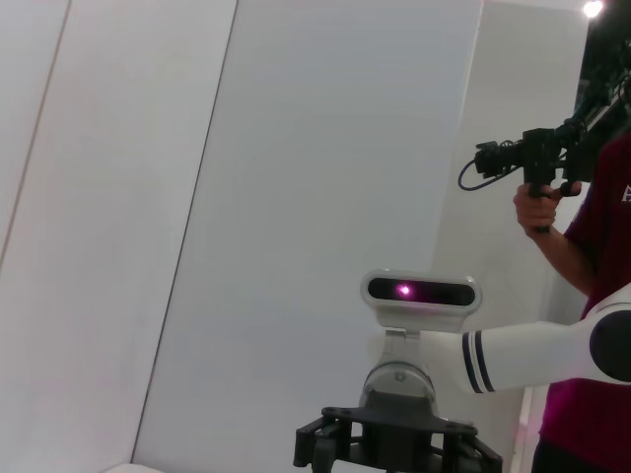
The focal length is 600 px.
In camera coordinates, the spot at (157, 52) has a depth of 30.2 inches.
In camera coordinates, the spot at (48, 175) has a depth of 23.9 inches.
In camera coordinates, the spot at (392, 232) has a depth of 35.0 inches.
In camera coordinates, the spot at (245, 68) has a depth of 36.4 inches.
